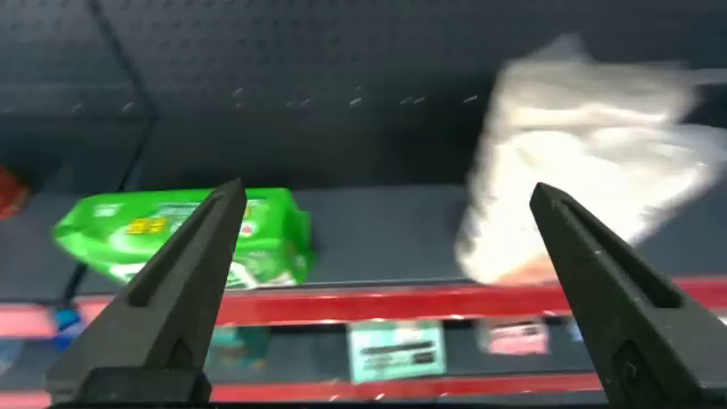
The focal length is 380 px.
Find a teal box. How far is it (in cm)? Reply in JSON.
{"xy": [398, 347], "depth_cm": 68.9}
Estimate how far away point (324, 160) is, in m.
0.497
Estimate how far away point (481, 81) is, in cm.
53.2
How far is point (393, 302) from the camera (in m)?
0.394
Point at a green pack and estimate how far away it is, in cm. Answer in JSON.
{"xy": [117, 226], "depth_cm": 31.9}
